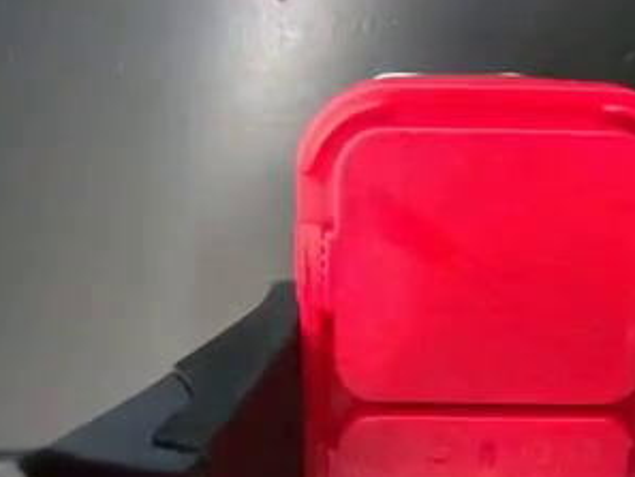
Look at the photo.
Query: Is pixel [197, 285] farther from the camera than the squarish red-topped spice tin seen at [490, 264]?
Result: yes
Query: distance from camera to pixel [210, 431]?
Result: That's 0.064 m.
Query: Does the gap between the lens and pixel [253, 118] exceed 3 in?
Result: yes
